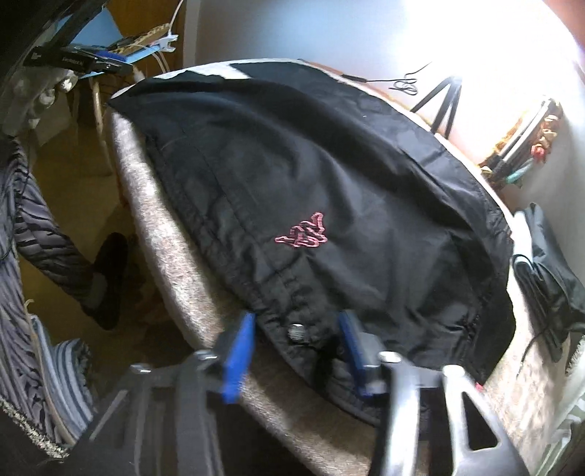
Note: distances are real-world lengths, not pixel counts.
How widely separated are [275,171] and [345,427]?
190 mm

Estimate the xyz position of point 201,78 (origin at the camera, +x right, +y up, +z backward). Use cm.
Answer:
(-16.7, 31.1, -28.8)

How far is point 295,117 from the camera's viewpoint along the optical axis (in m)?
0.223

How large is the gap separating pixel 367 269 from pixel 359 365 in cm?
8.5

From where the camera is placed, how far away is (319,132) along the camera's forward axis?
21.4 cm

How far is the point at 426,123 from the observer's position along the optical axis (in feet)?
1.294

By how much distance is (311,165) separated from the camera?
0.189 metres

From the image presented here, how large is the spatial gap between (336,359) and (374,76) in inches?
27.59

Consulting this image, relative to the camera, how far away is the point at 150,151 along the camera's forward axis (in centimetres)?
16.6

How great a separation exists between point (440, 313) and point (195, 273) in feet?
0.557

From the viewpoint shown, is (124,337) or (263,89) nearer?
(263,89)

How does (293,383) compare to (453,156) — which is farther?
(453,156)

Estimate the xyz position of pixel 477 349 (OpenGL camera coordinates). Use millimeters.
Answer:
(144, -75, -124)

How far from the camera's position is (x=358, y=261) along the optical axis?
14.9 centimetres

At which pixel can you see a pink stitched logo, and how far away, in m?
(301, 234), 0.152 m

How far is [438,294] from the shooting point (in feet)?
0.471

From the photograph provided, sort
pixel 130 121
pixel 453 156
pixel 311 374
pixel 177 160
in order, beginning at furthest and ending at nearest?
1. pixel 453 156
2. pixel 130 121
3. pixel 177 160
4. pixel 311 374

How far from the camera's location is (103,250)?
41.6 centimetres
